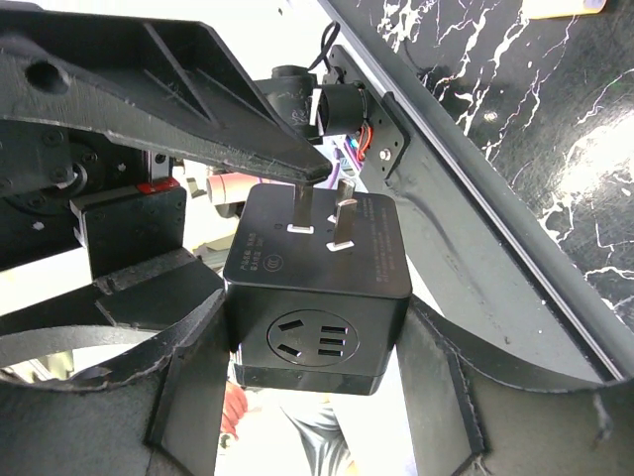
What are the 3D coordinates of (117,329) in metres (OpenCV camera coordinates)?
(-0.086, 0.037, 0.163)

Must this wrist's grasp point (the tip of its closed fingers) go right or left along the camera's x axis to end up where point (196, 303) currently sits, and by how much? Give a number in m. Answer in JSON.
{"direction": "left", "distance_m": 0.055}

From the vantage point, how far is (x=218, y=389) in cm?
10.6

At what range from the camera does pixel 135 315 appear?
166mm

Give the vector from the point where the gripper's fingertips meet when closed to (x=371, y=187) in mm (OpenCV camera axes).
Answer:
(71, -93, 376)

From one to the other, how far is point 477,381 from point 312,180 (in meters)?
0.078

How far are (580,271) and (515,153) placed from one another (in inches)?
4.26

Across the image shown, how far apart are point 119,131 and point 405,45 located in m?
0.390

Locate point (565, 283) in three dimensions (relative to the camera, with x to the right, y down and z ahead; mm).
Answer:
(201, 34, 316)

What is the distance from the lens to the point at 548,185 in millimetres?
308

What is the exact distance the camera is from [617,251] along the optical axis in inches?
10.67

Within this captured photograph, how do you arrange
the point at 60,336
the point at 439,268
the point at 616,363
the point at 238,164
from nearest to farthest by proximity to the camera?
the point at 238,164 < the point at 60,336 < the point at 616,363 < the point at 439,268

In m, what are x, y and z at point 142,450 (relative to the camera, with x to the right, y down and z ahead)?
(-0.030, 0.035, 0.065)

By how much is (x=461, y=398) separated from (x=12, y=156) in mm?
154

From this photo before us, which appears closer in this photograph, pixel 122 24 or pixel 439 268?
pixel 122 24

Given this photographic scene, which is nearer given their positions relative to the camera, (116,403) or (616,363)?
(116,403)

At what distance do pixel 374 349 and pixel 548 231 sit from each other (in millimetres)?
255

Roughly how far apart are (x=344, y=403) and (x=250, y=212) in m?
0.696

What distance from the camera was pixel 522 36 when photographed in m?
0.302

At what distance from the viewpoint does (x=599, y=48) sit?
0.257 meters

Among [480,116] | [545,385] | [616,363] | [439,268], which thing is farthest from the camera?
[439,268]

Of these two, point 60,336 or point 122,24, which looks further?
point 60,336

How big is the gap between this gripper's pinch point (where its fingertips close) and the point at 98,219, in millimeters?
100

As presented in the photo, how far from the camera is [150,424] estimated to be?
0.065 meters

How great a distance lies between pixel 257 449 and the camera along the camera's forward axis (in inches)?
41.58

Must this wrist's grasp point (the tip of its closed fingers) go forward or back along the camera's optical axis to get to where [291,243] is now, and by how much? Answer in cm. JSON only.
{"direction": "back", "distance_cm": 1.9}

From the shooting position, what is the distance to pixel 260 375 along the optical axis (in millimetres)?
139
